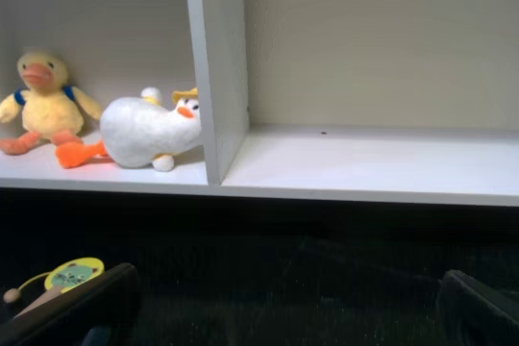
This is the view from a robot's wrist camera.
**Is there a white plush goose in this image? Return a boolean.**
True

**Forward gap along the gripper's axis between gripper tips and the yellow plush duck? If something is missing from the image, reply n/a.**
12.3 inches

